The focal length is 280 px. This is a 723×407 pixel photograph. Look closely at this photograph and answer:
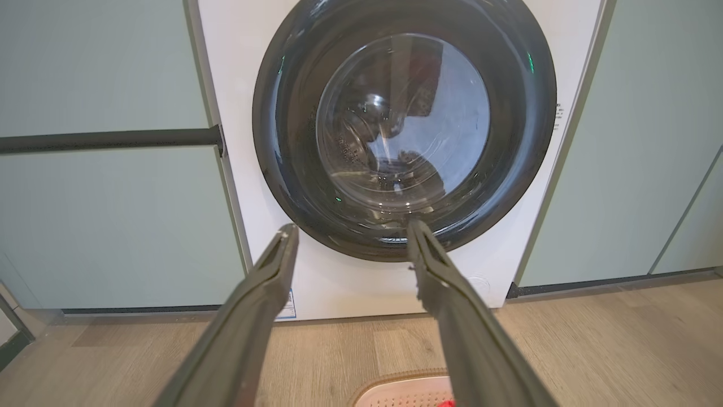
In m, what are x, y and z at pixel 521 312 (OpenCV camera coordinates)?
(0.438, 0.321, 0.748)

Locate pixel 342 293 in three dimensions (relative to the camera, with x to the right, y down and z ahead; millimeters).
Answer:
(-44, 225, 642)

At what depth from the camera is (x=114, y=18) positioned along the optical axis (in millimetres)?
363

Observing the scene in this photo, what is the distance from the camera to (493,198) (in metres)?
0.513

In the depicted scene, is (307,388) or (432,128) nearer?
(432,128)

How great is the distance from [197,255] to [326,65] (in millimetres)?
460

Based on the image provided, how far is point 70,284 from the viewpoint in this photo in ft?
1.931

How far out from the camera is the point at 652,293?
2.658 ft

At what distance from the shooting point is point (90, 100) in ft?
1.351

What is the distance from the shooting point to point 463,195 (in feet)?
1.714

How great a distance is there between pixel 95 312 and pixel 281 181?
627 millimetres

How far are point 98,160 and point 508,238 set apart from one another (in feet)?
2.642

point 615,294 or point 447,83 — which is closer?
point 447,83

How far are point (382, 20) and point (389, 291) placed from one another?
0.544 m

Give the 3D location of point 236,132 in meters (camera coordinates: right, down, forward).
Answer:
(-0.200, -0.102, 0.446)

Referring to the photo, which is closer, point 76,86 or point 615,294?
point 76,86

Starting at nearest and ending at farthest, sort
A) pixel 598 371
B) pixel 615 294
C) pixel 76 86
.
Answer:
pixel 76 86
pixel 598 371
pixel 615 294

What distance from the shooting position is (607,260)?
0.711 meters

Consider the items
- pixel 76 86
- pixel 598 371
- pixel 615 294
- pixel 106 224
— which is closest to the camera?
pixel 76 86

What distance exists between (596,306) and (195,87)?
1.109 m

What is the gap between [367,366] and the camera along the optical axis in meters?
0.610

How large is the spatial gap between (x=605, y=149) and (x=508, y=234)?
10.20 inches

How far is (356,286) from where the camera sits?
636 millimetres
